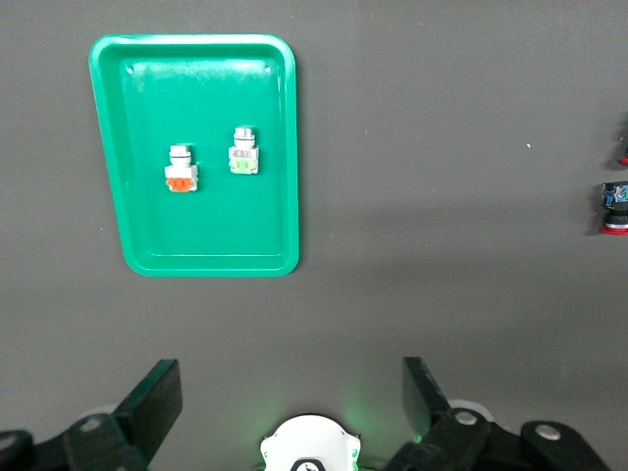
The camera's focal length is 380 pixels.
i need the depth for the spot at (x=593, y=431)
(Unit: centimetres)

71

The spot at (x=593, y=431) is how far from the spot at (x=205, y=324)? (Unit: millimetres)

745

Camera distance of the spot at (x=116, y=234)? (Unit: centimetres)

59

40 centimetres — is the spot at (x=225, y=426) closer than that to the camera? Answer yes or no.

No

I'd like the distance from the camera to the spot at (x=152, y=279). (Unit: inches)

24

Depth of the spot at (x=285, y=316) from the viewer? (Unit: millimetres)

635

